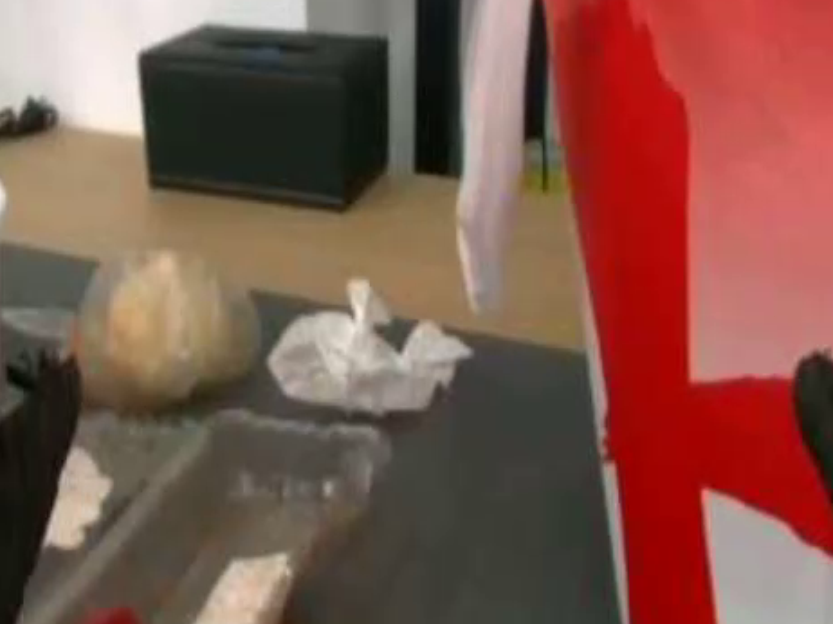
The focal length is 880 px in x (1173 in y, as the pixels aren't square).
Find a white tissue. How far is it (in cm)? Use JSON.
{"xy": [330, 357], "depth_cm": 47.0}
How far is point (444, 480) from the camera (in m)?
0.45
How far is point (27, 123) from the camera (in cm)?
97.5
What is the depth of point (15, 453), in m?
0.10
